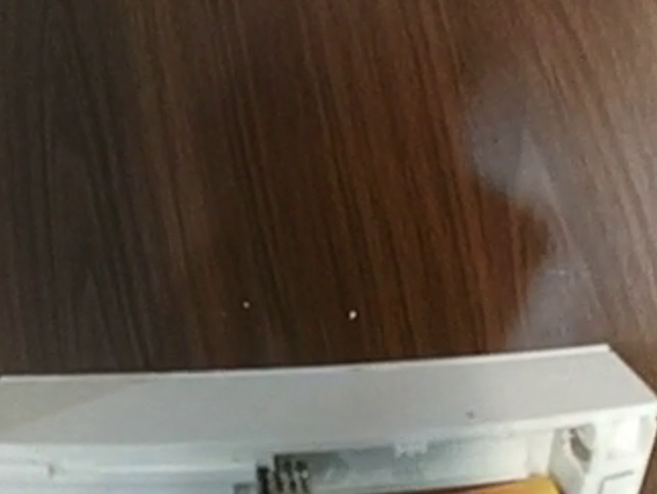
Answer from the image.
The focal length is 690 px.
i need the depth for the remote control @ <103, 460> around 8.2 centimeters
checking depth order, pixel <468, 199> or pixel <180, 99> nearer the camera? pixel <468, 199>
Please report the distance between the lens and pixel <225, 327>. around 25.2 centimeters
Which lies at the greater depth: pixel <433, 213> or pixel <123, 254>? pixel <123, 254>
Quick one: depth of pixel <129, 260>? around 27.4 centimeters
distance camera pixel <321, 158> around 23.9 centimeters
